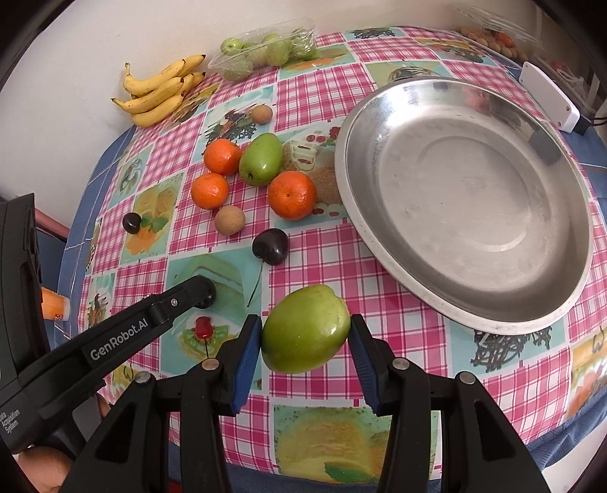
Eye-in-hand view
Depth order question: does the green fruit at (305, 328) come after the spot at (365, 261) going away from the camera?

No.

